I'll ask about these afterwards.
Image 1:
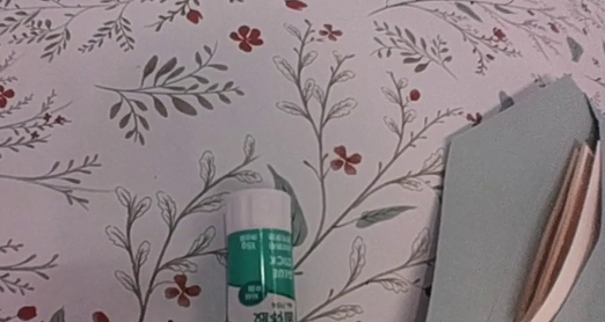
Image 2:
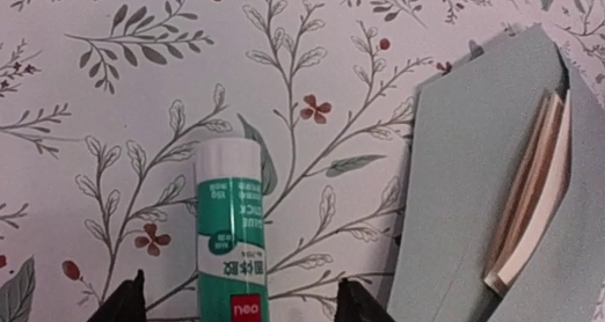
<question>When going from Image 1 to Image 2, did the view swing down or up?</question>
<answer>Down</answer>
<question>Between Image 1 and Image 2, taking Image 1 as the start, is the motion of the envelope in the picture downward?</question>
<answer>No</answer>
